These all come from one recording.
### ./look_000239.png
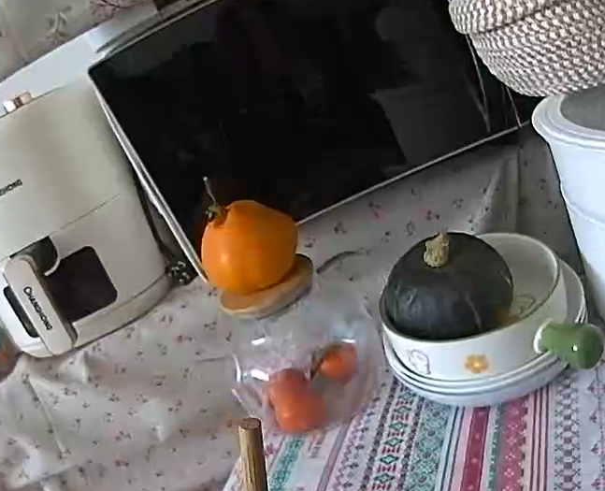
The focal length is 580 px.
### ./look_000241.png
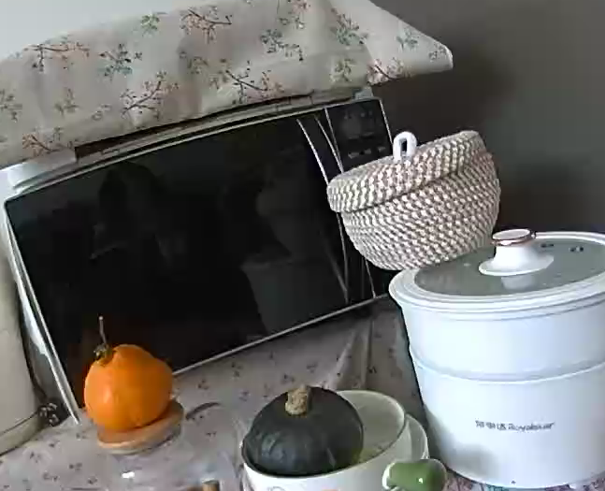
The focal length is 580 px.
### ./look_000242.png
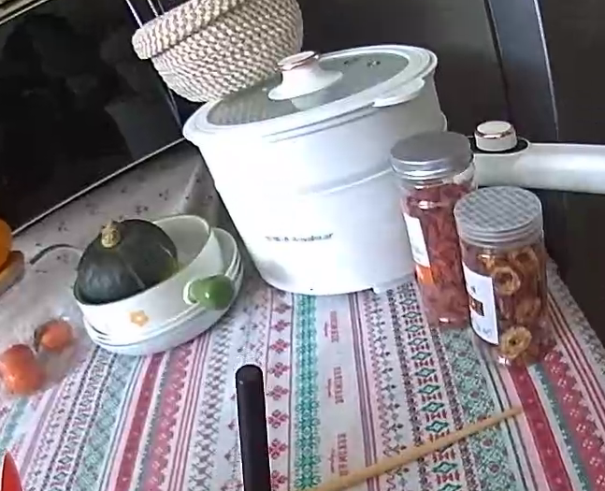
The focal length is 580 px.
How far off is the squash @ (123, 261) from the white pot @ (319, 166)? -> roughly 20.5 centimetres
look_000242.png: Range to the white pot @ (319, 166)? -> It's about 44.9 centimetres away.
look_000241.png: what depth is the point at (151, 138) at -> 60.1 centimetres.
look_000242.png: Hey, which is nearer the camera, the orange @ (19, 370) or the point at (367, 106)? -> The point at (367, 106) is closer.
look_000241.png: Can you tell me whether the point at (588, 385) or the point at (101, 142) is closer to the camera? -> Pretty sure it's the point at (588, 385).
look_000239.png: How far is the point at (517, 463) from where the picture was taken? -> Roughly 35.8 centimetres.
